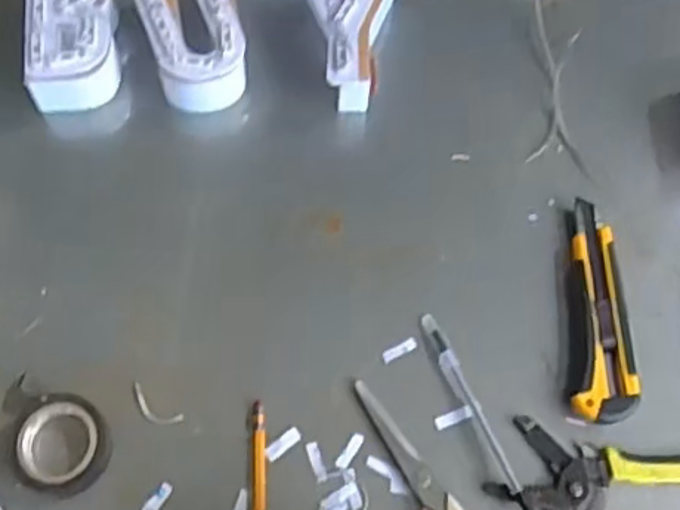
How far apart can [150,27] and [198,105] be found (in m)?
0.065

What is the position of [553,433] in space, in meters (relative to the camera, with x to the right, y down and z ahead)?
(0.138, 0.115, 0.556)

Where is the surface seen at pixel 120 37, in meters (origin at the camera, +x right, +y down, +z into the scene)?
(-0.177, -0.175, 0.684)

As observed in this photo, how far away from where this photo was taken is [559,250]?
60.5 cm

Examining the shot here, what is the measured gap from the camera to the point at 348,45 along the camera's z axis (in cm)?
61.4

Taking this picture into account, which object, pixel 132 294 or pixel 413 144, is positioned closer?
pixel 132 294

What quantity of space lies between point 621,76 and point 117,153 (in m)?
0.390

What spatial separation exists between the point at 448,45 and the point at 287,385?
297 millimetres

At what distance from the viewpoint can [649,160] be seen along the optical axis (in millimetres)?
629

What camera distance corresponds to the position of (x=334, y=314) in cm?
59.8

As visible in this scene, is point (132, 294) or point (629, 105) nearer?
point (132, 294)

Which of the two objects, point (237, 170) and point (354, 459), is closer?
point (354, 459)

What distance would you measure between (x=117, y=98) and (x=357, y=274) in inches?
9.44

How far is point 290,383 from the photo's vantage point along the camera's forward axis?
570 millimetres

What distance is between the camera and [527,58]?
665 mm

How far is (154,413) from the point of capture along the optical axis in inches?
21.80

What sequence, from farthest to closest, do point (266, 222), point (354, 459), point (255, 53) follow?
1. point (255, 53)
2. point (266, 222)
3. point (354, 459)

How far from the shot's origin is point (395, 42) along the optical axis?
26.62 inches

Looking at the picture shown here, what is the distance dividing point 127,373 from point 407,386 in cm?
18.4

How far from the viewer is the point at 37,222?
60.6cm

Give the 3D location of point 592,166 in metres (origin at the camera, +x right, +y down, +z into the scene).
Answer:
(0.185, -0.065, 0.629)

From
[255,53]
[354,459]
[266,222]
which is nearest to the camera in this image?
[354,459]

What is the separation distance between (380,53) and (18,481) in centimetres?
40.4
